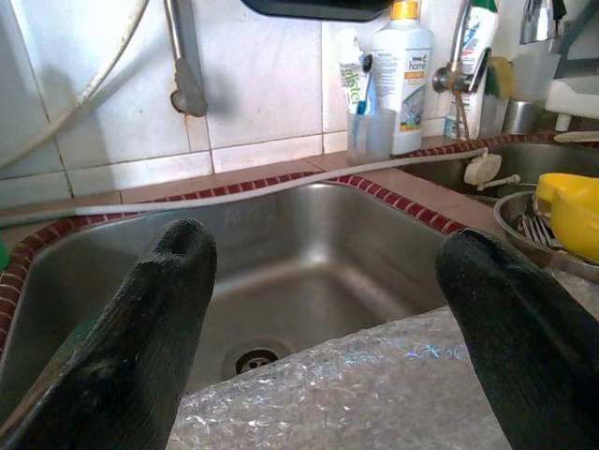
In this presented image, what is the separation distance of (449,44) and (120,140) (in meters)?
0.560

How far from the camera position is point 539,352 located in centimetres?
6.5

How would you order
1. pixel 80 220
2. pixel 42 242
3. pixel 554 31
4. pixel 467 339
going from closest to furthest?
pixel 467 339
pixel 42 242
pixel 80 220
pixel 554 31

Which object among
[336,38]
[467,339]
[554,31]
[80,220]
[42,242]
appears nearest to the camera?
[467,339]

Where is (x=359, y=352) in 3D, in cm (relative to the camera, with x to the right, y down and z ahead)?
(2.9, 6.8, 20.2)

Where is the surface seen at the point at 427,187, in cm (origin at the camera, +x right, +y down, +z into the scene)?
(15.5, -4.6, 48.1)

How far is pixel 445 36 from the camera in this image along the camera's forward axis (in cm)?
65.1

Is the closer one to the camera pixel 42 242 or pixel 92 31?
pixel 42 242

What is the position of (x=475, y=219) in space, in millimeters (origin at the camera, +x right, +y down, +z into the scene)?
(179, -5, 395)

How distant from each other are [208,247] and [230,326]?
0.411 meters

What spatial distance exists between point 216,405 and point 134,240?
329mm

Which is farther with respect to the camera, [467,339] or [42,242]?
[42,242]

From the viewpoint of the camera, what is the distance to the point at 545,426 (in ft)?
0.213

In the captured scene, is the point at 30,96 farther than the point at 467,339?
Yes

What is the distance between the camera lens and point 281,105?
568 mm

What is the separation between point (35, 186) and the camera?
0.457 metres

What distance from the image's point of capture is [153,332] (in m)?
0.063

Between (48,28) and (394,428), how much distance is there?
504 millimetres

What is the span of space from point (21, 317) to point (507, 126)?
2.633 ft

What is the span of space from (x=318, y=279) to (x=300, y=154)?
8.01 inches

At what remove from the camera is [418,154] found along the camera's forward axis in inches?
24.63

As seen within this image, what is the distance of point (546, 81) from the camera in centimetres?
70.8

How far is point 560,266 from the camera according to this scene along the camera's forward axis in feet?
0.925
